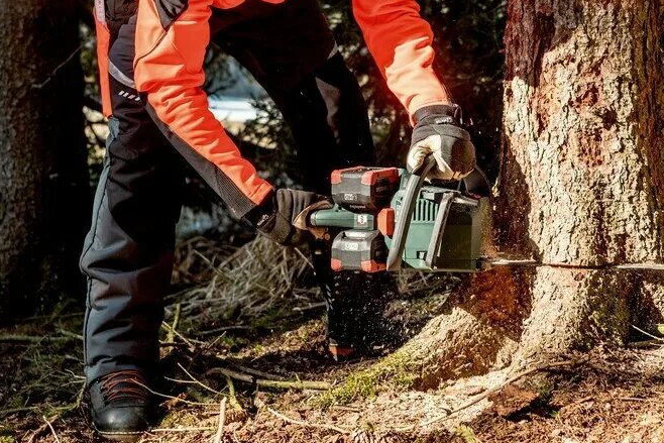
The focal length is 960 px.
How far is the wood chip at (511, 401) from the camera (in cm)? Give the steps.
Endpoints: (492, 410), (536, 391)
Real size ≈ 14.4 cm
Apparent size = √((536 - 492)² + (410 - 391)²) = 48 px
Depth = focal length · real size / apparent size = 960 · 14.4 / 48 = 288.0 cm
